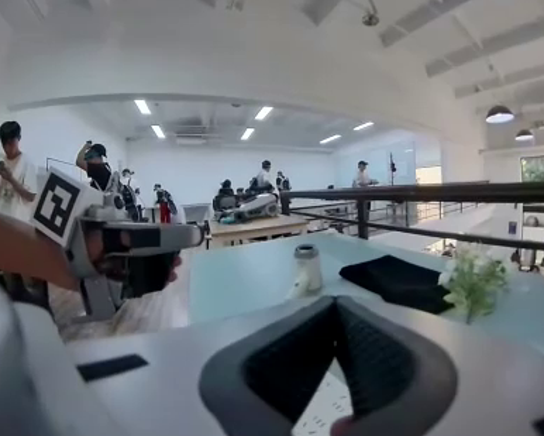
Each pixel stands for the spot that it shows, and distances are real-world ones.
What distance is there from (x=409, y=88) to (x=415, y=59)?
2.337 feet

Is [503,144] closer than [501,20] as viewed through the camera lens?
No

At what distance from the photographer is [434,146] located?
3.99 m

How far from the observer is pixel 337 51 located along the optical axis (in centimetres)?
258.9

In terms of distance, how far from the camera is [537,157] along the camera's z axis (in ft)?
8.02

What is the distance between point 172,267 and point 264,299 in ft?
1.19

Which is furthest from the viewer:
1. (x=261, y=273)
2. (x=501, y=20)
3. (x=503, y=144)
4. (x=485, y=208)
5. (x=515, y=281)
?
(x=485, y=208)

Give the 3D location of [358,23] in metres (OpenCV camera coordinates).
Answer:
(1.137, -3.036, 2.290)

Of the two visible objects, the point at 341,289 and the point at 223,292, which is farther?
the point at 223,292

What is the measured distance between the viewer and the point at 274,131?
5675mm

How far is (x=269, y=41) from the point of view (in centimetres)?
229.4

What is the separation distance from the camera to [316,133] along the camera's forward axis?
5.18 metres

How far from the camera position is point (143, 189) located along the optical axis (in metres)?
5.65

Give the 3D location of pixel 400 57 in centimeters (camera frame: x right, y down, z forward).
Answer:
(237.0, -321.6, 292.5)

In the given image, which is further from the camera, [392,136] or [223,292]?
[392,136]

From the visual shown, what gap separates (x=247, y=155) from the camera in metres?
6.11

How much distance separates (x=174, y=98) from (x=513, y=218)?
8457 millimetres

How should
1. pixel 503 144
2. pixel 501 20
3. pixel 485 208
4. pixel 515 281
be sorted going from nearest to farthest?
pixel 515 281, pixel 501 20, pixel 503 144, pixel 485 208

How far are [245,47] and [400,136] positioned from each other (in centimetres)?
423.8

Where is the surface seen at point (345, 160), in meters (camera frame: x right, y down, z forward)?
(1.810, -1.445, 4.937)

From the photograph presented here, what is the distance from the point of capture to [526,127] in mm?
2512

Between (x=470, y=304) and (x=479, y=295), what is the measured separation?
3.5 centimetres

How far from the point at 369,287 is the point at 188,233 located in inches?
19.12
